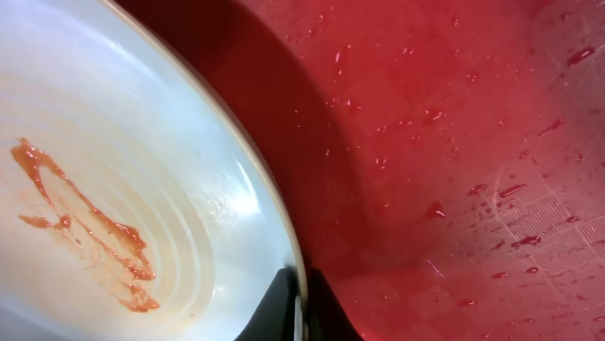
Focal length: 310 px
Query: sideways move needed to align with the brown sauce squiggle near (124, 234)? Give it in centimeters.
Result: In the left-right direction, the brown sauce squiggle near (124, 234) is displaced from the claw by 5.8 centimeters to the left.
